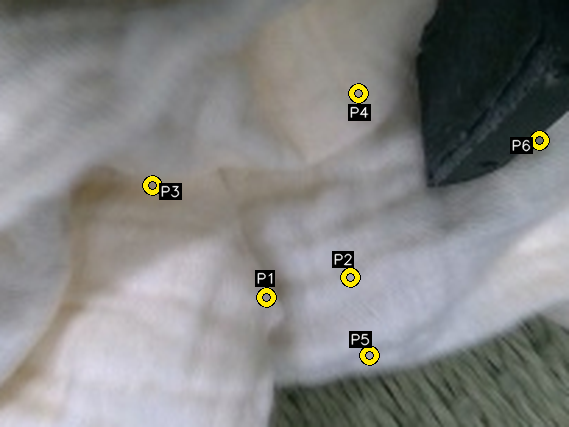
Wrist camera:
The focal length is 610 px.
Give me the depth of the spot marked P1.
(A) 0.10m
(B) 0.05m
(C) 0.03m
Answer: (A)
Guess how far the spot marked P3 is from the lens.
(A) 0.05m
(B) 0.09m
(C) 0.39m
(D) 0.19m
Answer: (B)
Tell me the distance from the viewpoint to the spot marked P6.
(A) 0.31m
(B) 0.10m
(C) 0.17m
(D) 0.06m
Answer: (B)
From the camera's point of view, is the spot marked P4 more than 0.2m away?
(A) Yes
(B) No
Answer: (B)
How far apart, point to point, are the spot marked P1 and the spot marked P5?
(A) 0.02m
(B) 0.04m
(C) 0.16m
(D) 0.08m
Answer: (A)
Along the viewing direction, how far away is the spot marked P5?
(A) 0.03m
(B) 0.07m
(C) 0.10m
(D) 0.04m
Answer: (C)
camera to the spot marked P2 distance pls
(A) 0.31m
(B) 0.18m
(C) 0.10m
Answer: (C)
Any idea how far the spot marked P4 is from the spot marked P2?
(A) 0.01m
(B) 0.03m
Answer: (B)
